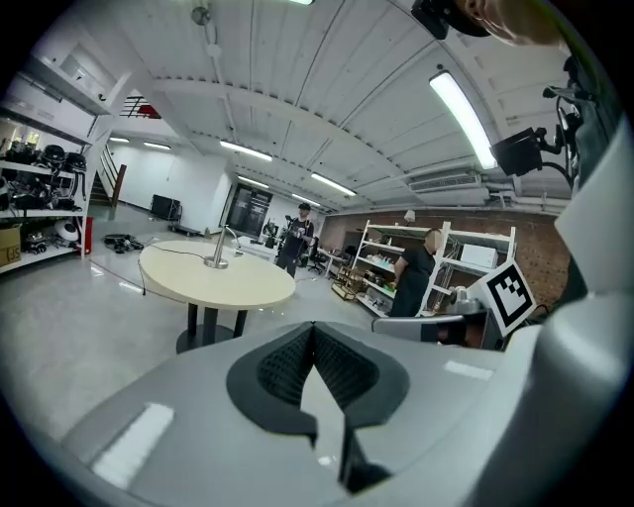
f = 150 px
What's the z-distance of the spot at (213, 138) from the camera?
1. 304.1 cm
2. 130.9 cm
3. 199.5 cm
1
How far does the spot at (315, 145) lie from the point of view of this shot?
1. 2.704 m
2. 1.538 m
1
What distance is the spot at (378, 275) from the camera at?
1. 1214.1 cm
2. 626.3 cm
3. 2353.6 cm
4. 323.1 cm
4
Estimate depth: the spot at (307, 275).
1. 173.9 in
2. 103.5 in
1
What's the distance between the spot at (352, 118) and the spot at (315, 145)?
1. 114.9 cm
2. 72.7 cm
1
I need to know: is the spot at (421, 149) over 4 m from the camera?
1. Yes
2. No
2
